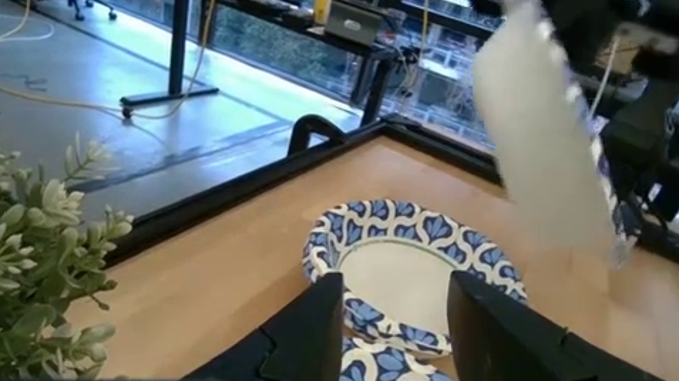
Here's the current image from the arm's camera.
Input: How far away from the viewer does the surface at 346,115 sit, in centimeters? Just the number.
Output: 330.6
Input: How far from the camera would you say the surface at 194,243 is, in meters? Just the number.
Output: 0.422
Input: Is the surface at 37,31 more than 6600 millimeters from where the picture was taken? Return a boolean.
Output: False
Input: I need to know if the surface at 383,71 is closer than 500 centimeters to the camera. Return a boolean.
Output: True
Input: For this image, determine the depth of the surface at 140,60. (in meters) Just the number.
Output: 3.558
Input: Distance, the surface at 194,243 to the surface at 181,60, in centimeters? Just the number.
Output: 281.5
